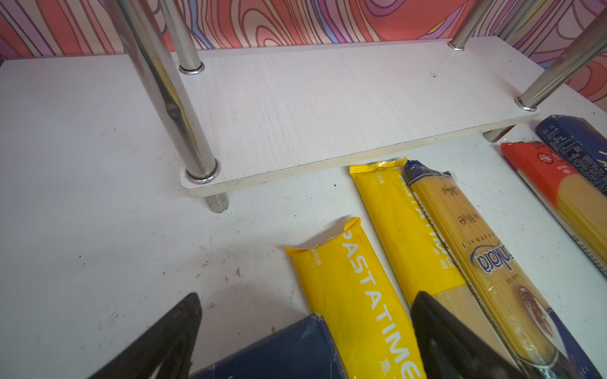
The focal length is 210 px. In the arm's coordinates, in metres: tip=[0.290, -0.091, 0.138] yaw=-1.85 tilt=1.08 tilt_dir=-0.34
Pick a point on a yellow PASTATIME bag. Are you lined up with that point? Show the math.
Yellow PASTATIME bag: pixel (424, 267)
Going straight down, the gripper lands at: (294, 320)
Gap right in the image ≈ 0.133 m
Gap up in the image ≈ 0.045 m
Image right, in the arm's axes = (cos(yaw), sin(yaw)) = (cos(-1.85), sin(-1.85)) = (-0.276, -0.961)
Image up, in the arm's axes = (-sin(yaw), cos(yaw)) = (0.961, -0.276)
Move = gap right · image right + gap up · image up = 0.133 · (-0.276, -0.961) + 0.045 · (0.961, -0.276) = (0.007, -0.140) m
Target = tip + move = (0.290, -0.091) + (0.007, -0.140) = (0.297, -0.231) m
Length of the move = √(0.007² + (-0.140)²) = 0.140 m
Lined up (within 0.02 m)? 0.140 ≥ 0.02, so no
